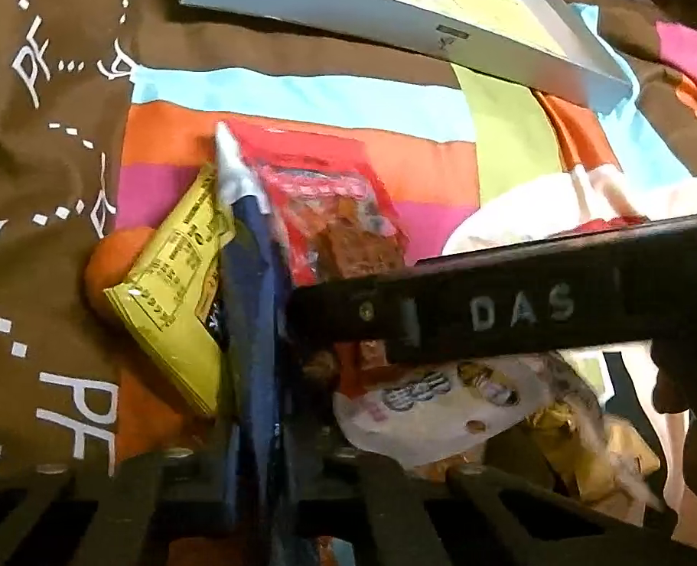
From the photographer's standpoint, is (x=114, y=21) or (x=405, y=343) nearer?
(x=405, y=343)

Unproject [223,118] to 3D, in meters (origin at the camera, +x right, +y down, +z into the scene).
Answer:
(-0.059, -0.080, 0.264)

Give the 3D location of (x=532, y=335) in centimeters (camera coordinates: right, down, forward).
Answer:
(3.6, 1.0, 10.7)

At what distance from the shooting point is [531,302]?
10.6 centimetres

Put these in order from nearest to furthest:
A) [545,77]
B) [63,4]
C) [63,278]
[63,278] < [63,4] < [545,77]

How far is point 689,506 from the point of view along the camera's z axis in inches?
9.21

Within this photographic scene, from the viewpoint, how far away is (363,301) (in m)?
0.13

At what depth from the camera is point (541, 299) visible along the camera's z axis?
0.10m

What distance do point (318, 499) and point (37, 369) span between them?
99 mm

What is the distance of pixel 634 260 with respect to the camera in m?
0.09

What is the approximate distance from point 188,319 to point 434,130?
0.21 meters

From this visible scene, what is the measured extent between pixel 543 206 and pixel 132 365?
0.27 m

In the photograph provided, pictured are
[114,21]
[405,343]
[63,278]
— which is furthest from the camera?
[114,21]

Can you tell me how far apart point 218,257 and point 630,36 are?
481mm

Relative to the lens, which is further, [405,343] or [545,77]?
[545,77]

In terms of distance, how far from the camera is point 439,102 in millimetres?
331

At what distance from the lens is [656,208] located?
388 mm

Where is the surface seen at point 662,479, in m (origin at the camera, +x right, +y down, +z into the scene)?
(0.154, 0.091, 0.234)

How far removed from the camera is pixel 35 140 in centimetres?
18.1

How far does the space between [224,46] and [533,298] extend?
0.26m

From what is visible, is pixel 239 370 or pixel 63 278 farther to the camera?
pixel 63 278

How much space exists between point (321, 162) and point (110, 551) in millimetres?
211

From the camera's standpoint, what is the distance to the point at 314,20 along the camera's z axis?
309mm
